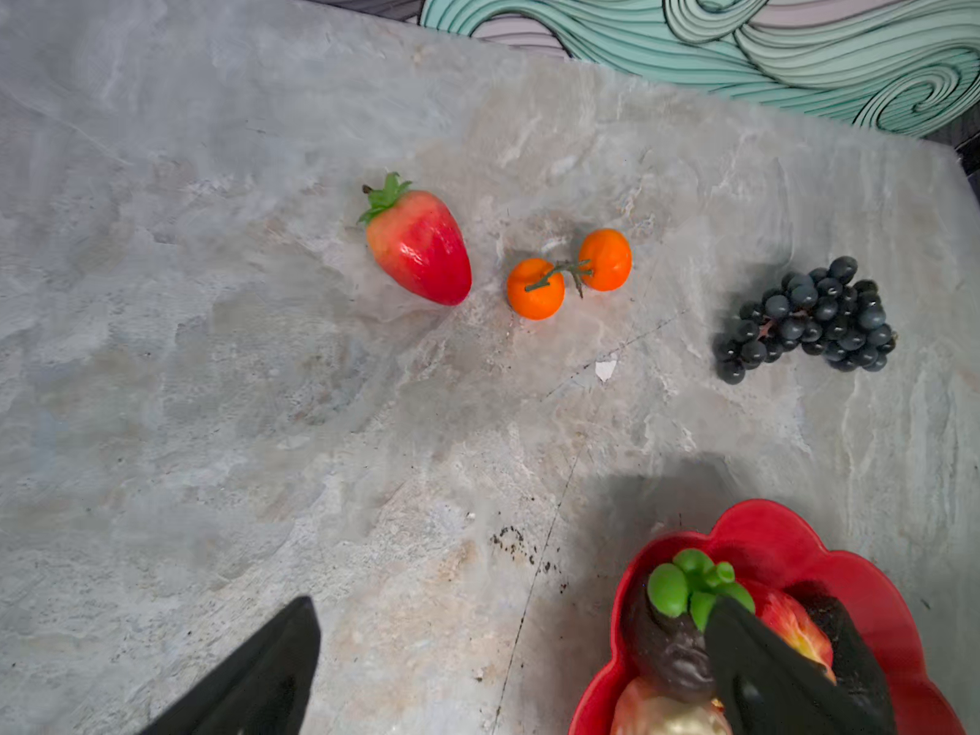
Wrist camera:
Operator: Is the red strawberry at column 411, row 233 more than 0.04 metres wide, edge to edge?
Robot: Yes
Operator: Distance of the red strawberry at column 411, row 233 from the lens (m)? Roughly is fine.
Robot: 0.26 metres
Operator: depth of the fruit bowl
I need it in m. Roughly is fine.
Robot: 0.27 metres
